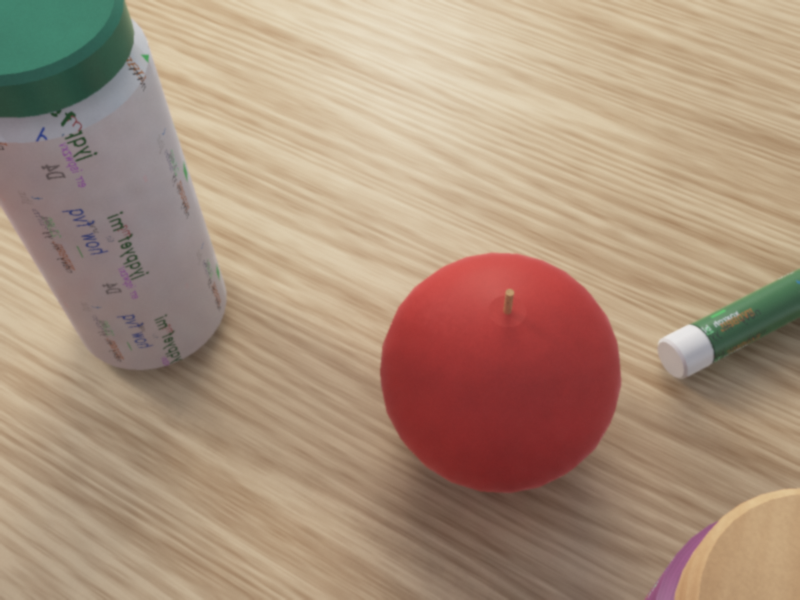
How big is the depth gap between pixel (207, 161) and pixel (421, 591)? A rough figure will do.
Around 11 cm.
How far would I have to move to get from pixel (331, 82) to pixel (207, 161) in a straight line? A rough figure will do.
Around 7 cm.
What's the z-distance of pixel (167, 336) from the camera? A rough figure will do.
Around 33 cm.
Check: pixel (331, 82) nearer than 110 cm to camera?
Yes.
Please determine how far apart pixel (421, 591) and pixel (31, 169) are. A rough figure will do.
Around 18 cm.
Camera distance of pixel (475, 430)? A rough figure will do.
Around 27 cm.
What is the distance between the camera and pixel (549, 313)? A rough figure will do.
Around 28 cm.
